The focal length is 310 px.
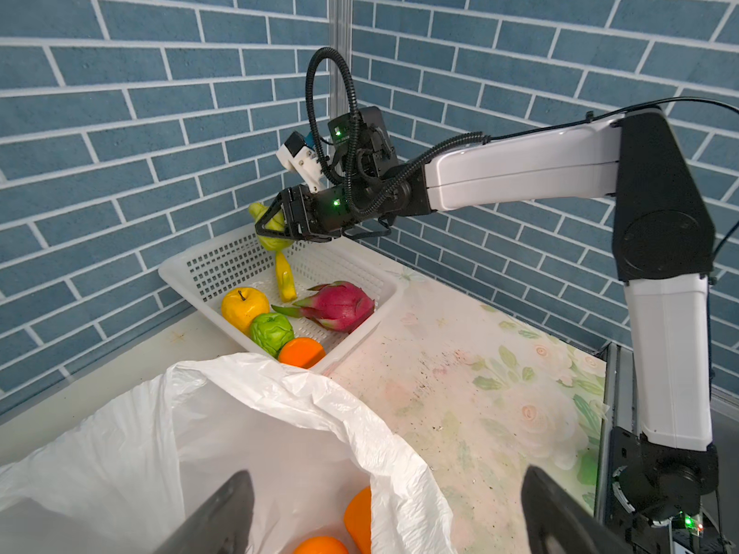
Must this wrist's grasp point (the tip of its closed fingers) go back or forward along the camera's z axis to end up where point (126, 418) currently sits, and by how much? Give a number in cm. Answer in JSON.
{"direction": "forward", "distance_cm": 9.3}

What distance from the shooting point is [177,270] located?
556 mm

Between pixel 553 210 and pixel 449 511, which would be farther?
pixel 553 210

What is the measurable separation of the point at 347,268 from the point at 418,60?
40.4cm

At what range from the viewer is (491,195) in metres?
0.308

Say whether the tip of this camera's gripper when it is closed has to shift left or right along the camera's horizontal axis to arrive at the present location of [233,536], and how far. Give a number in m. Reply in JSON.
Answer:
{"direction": "left", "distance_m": 0.038}

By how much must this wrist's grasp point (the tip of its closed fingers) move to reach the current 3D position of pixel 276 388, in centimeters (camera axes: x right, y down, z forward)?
(-8.0, 2.9, 16.6)

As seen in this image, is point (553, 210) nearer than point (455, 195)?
No

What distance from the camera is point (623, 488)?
1.267 feet

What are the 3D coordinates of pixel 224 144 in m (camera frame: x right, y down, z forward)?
(-0.254, -0.216, 0.584)

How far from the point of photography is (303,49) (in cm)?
65.1

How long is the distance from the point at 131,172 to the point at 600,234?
78.3cm

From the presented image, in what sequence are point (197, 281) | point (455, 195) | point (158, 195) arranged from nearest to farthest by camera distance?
1. point (455, 195)
2. point (158, 195)
3. point (197, 281)

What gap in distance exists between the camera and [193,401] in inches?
9.15

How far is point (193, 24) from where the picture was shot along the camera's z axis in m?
0.485

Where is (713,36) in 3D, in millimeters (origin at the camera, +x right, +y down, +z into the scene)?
(447, -290, 406)

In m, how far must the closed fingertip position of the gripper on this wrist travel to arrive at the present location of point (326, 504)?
0.356

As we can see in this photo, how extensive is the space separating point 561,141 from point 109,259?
0.606m

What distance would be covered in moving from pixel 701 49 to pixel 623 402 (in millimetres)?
505

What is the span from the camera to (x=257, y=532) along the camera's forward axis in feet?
1.138

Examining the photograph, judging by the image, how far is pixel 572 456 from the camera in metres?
0.441

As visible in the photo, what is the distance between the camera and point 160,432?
18.7 centimetres

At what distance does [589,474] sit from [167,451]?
534 millimetres

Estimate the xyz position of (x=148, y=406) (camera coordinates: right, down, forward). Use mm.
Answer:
(-133, 74, 190)

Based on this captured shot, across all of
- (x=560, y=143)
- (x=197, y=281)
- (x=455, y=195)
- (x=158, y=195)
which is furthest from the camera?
(x=197, y=281)

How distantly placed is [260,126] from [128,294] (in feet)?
1.190
